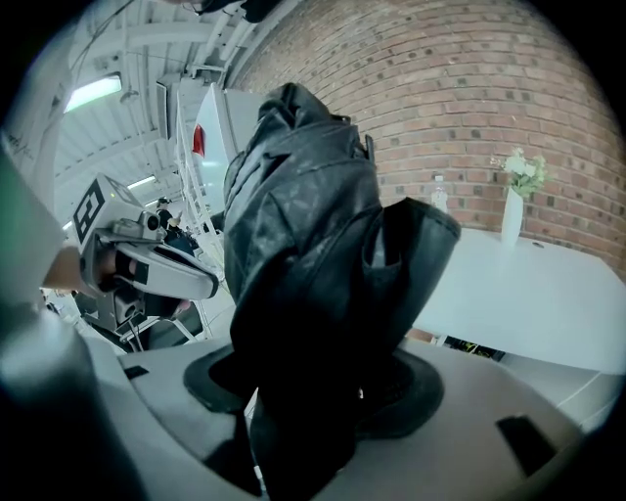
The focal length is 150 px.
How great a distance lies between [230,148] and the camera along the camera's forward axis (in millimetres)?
437

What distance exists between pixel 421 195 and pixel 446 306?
57.7 centimetres

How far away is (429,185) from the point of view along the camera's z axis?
53.3 centimetres

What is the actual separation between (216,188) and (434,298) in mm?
918

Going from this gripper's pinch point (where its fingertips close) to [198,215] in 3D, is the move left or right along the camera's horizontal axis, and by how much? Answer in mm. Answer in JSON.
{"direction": "left", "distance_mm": 1310}

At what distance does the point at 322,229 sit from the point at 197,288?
135mm

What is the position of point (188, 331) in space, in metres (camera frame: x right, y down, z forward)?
(-0.724, 0.446, 0.663)

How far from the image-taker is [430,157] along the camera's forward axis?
0.473 metres

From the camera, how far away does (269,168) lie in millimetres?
63

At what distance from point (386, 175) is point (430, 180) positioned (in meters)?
0.214

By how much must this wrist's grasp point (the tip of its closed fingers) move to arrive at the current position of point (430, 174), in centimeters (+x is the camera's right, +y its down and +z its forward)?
(53.9, -41.3, 40.2)

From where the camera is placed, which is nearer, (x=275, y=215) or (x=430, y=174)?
(x=275, y=215)

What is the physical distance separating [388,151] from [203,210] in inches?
44.35

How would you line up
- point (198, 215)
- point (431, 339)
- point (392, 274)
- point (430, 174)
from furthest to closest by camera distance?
point (198, 215), point (430, 174), point (431, 339), point (392, 274)

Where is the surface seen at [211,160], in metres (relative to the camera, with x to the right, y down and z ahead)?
(-0.452, -0.427, 0.529)

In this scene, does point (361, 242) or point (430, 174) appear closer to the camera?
point (361, 242)

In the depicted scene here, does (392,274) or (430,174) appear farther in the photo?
(430,174)

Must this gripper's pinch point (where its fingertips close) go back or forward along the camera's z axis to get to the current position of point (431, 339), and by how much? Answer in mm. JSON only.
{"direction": "forward", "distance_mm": 171}

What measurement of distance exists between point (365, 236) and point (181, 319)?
48.70 inches

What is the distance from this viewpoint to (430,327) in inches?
8.16

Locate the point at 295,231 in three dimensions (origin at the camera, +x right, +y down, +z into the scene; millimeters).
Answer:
(-7, -10, 62)

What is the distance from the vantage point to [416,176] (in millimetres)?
558

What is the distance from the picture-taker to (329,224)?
0.062 metres

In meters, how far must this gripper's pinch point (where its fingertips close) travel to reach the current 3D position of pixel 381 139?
0.851

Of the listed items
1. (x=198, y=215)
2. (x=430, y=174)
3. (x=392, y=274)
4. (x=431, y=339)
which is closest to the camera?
(x=392, y=274)

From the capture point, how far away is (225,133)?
0.408 meters

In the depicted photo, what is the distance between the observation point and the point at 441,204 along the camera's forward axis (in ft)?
1.466
